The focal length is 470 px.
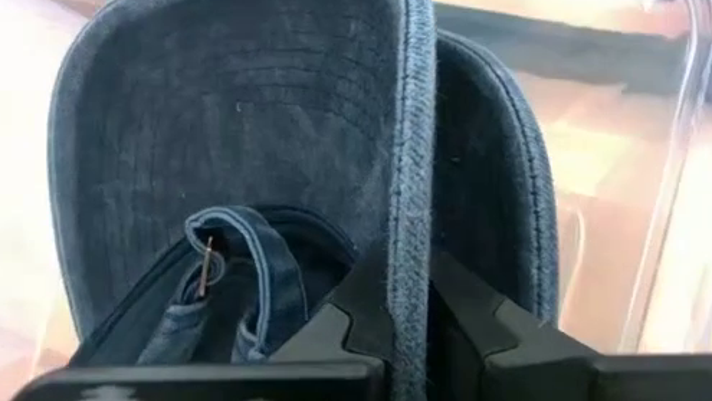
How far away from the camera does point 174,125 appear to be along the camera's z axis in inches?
6.33

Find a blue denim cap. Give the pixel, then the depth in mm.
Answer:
(253, 117), 157 mm

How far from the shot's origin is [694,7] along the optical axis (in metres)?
0.21

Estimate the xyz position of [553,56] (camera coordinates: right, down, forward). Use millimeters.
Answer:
(98, -72, 228)

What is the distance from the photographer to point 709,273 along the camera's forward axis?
0.21m

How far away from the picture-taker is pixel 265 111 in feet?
0.51

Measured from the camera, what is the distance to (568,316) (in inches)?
8.80

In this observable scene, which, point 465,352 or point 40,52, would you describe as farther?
point 40,52

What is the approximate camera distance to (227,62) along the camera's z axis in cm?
15.0

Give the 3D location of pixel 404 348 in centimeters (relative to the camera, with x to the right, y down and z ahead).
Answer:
(0.7, 2.1, 6.8)

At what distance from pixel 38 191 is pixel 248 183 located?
22.1 cm

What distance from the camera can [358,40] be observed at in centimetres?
12.5

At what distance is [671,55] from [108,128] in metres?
0.24

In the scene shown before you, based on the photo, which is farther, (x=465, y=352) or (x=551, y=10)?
(x=551, y=10)

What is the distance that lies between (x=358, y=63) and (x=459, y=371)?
0.09m

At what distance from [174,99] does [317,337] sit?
0.397ft

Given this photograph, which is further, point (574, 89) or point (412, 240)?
point (574, 89)

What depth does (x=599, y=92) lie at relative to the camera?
22.3 cm
